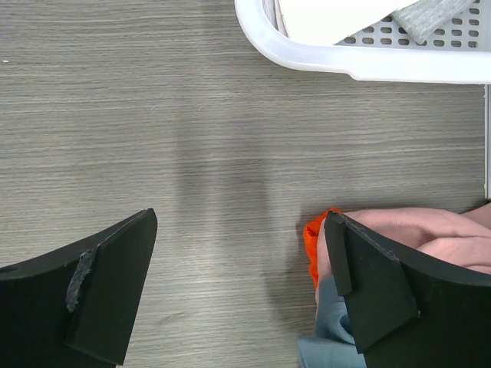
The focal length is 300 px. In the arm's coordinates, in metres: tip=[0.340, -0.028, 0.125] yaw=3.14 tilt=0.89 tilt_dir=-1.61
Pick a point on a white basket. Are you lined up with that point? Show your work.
White basket: pixel (380, 53)
Going straight down, the gripper lands at: (236, 206)
Offset right in the image ≈ 0.073 m
Offset up in the image ≈ 0.088 m
Image right, in the arm's axes = (cos(yaw), sin(yaw)) = (cos(3.14), sin(3.14)) = (-1.000, 0.002)
Image up, in the arm's axes = (-sin(yaw), cos(yaw)) = (-0.002, -1.000)
Move = offset right × image right + offset up × image up = 0.073 × (-1.000, 0.002) + 0.088 × (-0.002, -1.000) = (-0.073, -0.088) m
Goal = tip + move = (0.340, -0.028) + (-0.073, -0.088) = (0.267, -0.116) m
Length of the move = √((-0.073)² + (-0.088)²) = 0.114 m
Lined up (within 0.02 m)? 0.114 ≥ 0.02, so no
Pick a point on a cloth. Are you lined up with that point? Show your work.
Cloth: pixel (425, 15)
Going straight down, the gripper lands at: (236, 206)
Offset right in the image ≈ 0.150 m
Offset up in the image ≈ 0.157 m
Image right, in the arm's axes = (cos(yaw), sin(yaw)) = (cos(3.14), sin(3.14)) = (-1.000, 0.002)
Image up, in the arm's axes = (-sin(yaw), cos(yaw)) = (-0.002, -1.000)
Move = offset right × image right + offset up × image up = 0.150 × (-1.000, 0.002) + 0.157 × (-0.002, -1.000) = (-0.150, -0.157) m
Goal = tip + move = (0.340, -0.028) + (-0.150, -0.157) = (0.190, -0.185) m
Length of the move = √((-0.150)² + (-0.157)²) = 0.217 m
Lined up (within 0.02 m)? 0.217 ≥ 0.02, so no
